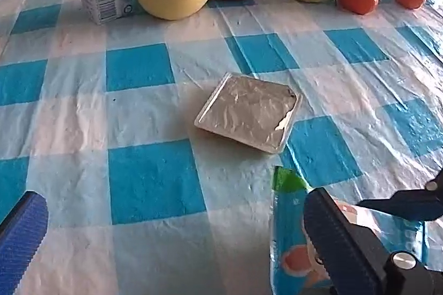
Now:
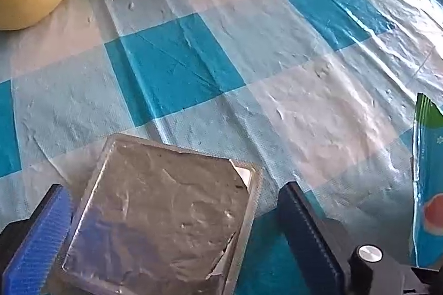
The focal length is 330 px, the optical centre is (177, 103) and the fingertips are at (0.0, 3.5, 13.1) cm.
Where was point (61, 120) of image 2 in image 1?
[200, 65]
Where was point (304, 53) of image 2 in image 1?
[332, 61]
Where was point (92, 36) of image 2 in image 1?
[216, 32]
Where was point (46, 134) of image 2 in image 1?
[191, 70]
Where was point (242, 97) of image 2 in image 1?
[298, 72]
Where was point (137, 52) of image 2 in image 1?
[243, 44]
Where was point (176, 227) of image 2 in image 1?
[265, 107]
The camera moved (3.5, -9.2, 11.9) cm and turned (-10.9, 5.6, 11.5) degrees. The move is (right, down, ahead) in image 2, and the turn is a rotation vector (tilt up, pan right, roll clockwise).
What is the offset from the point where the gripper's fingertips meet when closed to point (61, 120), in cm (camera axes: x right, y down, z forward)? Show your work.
Same point in image 1: (200, 65)
Lens distortion: small
With the camera's turn undone = (200, 65) rotated by (10.9, -5.6, -11.5) degrees = (153, -1)
Disparity in y = -1 - 120 = -121 px
Pixels from centre = -1 - 103 = -104 px
Depth = (focal length * move down - pixels from centre * move ahead) / disparity = (330 * (-9.2) - (-104) * 11.9) / (-121) = (-3036 - (-1237.6)) / (-121) = -1798.4 / (-121) = 14.9 cm
Right of the camera ≈ -5.5 cm
Down from the camera ≈ 0.8 cm
Offset = (right, down, depth) - fingertips = (-5.5, 0.8, 14.9) - (0.0, 3.5, 13.1) = (-5.5, -2.7, 1.8) cm
Between the fingers? no
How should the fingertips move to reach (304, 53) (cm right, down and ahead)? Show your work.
Same point in image 1: (332, 61)
Lens distortion: too large to triangulate
Depth by eye ≈ 16.1 cm
Right of the camera ≈ 6.6 cm
Down from the camera ≈ -2.6 cm
Offset = (right, down, depth) - fingertips = (6.6, -2.6, 16.1) - (0.0, 3.5, 13.1) = (6.6, -6.1, 3.0) cm
Between the fingers? no
